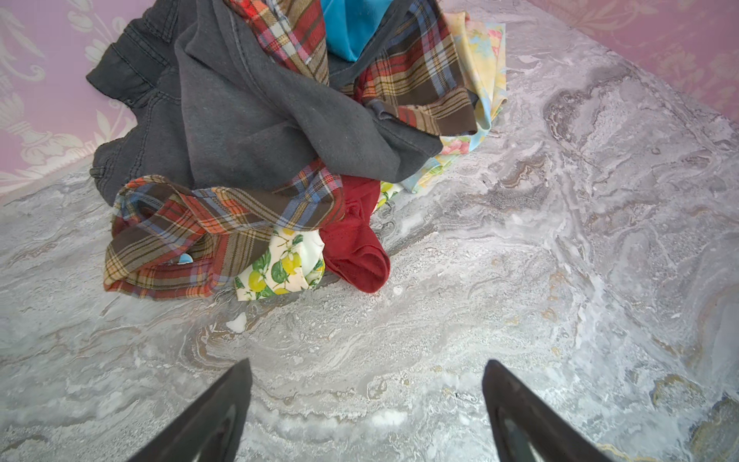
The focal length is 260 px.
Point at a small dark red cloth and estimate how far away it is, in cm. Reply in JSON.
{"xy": [355, 257], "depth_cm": 25.8}
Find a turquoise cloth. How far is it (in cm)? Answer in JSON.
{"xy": [352, 18], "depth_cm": 22.9}
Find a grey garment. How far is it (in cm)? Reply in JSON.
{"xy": [237, 121], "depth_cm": 22.4}
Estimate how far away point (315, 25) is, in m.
0.197
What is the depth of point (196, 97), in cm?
22.0
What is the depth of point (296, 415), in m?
0.247
